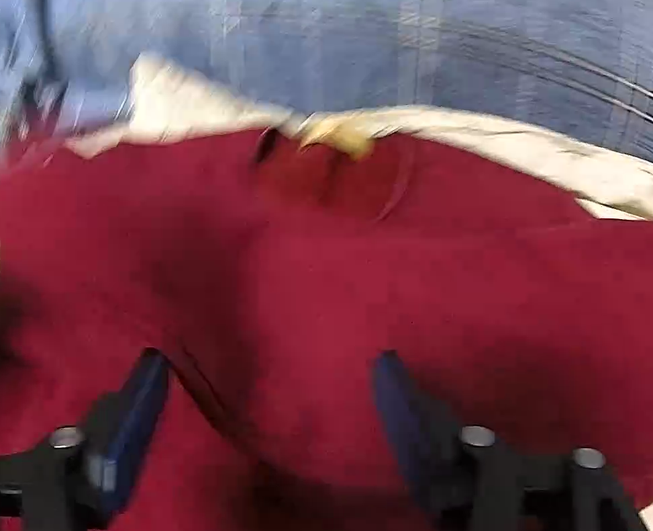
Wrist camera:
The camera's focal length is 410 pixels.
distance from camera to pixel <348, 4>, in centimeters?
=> 24.3cm
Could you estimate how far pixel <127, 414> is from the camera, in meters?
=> 0.081m
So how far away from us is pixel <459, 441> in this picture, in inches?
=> 3.2in
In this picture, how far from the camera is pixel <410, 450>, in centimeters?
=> 8.8cm
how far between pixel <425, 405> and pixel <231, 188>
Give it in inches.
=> 6.4in
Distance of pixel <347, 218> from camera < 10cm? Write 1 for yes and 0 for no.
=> 0
